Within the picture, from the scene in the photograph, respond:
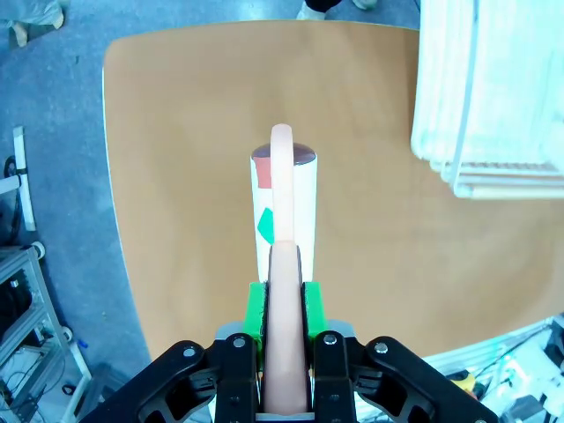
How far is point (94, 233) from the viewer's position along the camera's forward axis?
1.292 m

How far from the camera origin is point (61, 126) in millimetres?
1152

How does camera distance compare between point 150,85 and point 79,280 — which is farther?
point 79,280

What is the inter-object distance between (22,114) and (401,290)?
167.7cm

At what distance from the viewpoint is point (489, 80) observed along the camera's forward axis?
0.403 metres

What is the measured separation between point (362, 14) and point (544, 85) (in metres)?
0.919

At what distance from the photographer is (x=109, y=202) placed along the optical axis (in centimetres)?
125.8

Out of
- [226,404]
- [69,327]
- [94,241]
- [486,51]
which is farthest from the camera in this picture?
[69,327]

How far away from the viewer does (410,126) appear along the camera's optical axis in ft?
1.444

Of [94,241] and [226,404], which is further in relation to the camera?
[94,241]

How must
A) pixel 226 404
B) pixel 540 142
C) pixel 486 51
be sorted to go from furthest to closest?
pixel 540 142
pixel 486 51
pixel 226 404

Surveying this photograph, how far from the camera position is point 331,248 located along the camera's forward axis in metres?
0.482

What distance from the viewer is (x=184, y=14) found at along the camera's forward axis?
1.080 m

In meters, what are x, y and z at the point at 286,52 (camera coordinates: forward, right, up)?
(0.402, 0.007, 0.226)

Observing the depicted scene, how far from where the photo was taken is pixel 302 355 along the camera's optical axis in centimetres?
10.5

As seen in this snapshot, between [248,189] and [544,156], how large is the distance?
1.799 ft

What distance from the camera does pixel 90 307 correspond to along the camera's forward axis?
4.552 ft

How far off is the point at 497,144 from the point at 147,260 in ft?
1.972

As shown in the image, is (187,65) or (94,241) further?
(94,241)

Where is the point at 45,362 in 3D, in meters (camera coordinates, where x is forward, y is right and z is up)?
(1.222, -1.240, -0.768)

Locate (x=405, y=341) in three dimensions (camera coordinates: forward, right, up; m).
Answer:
(0.543, 0.235, -0.237)

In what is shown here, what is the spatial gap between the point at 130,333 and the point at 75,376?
60.0 centimetres

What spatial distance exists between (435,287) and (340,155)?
29.6 cm
